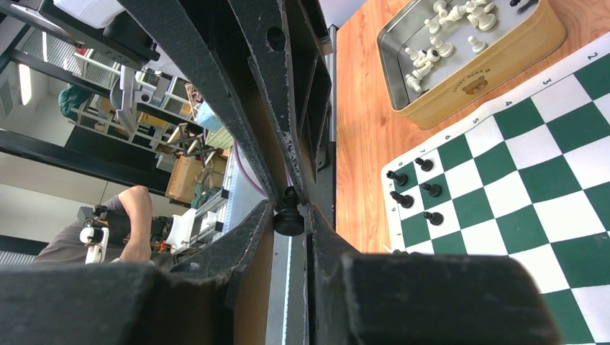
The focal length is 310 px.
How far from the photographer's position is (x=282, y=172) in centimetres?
15.5

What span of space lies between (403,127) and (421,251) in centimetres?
18.4

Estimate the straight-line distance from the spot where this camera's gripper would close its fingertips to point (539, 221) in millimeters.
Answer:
255

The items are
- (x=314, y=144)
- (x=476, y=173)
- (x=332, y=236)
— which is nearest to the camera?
(x=332, y=236)

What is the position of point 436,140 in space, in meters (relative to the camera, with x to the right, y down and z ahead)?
(0.174, -0.039, 0.397)

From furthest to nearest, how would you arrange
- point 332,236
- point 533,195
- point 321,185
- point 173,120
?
point 173,120 > point 321,185 > point 533,195 > point 332,236

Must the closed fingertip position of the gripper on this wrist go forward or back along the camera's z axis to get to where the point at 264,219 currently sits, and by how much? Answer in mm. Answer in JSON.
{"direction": "back", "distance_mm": 35}

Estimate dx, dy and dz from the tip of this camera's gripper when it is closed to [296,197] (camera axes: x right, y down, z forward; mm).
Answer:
(3, -5, 2)

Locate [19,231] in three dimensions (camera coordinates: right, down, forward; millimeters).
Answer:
(-3080, 665, 3330)

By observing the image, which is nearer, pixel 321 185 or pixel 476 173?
pixel 476 173

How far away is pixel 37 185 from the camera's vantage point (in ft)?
11.276

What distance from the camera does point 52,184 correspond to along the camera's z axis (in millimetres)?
3501

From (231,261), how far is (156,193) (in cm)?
428.8

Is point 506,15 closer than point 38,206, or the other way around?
point 506,15

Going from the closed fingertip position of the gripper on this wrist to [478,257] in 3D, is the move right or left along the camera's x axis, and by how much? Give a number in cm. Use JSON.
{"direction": "right", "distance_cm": 2.6}

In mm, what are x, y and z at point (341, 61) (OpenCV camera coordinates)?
(87, -242, 682)

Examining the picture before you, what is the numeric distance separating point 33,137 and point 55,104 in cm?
43.9

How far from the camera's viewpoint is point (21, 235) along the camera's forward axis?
131.31 inches

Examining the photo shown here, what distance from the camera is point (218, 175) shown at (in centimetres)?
315.7

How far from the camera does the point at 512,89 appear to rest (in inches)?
13.21

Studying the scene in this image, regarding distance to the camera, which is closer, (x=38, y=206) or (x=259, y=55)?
(x=259, y=55)

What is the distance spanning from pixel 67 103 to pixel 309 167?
4374 millimetres

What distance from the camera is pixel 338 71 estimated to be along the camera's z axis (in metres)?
0.680

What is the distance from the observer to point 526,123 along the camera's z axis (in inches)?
12.26

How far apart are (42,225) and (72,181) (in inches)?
22.05

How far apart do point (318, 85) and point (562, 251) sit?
250 mm

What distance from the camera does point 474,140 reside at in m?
0.353
